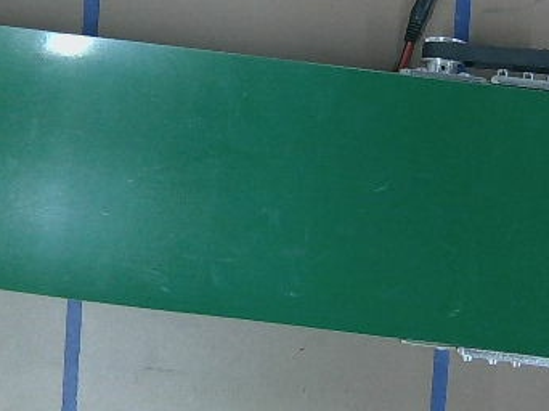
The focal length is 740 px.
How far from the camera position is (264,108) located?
423mm

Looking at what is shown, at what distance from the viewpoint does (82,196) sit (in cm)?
44.0

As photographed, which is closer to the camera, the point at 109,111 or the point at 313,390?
the point at 109,111

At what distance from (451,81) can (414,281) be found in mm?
115

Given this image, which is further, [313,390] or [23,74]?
[313,390]

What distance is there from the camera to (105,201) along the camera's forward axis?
43.8cm

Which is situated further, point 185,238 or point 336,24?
point 336,24

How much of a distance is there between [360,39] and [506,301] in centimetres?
19.2

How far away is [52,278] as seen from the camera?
1.454 ft

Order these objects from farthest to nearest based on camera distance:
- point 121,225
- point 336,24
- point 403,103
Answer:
point 336,24
point 121,225
point 403,103

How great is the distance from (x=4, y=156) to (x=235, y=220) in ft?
0.450

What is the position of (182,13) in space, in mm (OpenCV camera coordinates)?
(-60, -125, 492)

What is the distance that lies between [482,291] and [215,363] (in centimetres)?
18.8

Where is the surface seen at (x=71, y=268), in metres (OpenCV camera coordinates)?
(-0.115, 0.036, 0.442)

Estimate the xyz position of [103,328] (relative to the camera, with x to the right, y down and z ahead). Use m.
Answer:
(-0.112, 0.081, 0.509)

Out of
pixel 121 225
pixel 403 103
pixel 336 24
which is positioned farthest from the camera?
pixel 336 24

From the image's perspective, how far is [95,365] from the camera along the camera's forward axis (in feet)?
1.676

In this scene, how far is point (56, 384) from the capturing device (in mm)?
515

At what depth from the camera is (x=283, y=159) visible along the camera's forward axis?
0.423 metres

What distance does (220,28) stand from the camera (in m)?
0.490

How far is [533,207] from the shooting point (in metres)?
0.405

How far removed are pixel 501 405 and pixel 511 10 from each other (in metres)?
0.259

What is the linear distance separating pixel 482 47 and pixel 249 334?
23.7 centimetres
